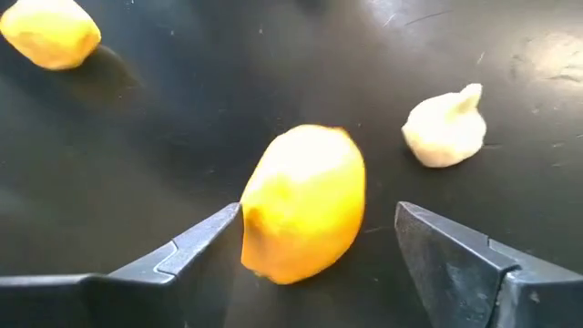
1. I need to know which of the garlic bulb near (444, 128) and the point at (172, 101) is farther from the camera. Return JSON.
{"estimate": "point at (172, 101)"}
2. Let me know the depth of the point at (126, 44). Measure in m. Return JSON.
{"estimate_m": 0.244}
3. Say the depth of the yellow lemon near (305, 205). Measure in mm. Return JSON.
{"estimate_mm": 109}
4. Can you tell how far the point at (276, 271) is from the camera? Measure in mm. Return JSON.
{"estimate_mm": 114}
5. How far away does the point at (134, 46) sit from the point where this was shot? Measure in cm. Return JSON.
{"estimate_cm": 24.1}
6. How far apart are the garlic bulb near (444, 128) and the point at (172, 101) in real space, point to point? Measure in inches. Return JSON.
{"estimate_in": 6.7}
